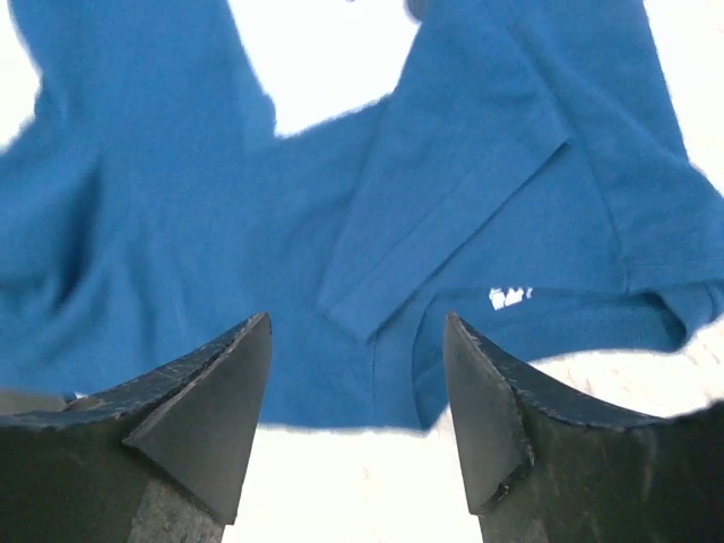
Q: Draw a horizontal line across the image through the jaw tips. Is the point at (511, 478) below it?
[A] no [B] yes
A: [B] yes
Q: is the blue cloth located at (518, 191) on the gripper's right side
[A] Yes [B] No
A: [A] Yes
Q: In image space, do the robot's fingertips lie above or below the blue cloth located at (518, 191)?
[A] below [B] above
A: [A] below
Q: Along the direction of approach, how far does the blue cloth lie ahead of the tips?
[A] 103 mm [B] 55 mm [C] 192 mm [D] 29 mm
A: [A] 103 mm
